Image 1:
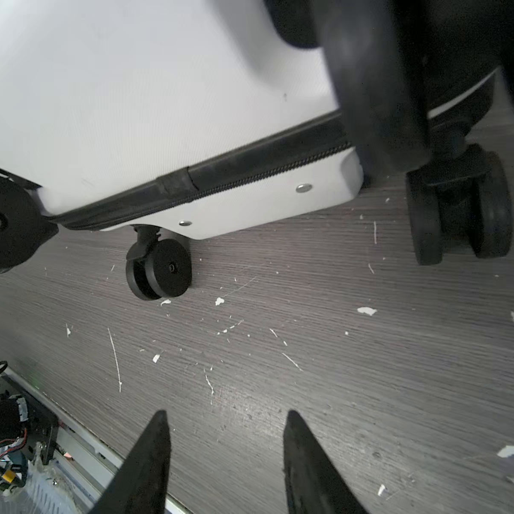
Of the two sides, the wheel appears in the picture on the left.
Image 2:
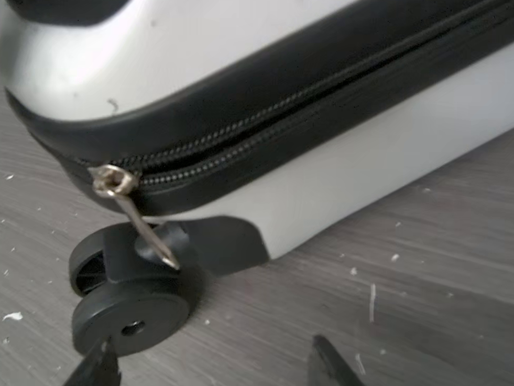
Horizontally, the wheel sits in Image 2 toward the left.
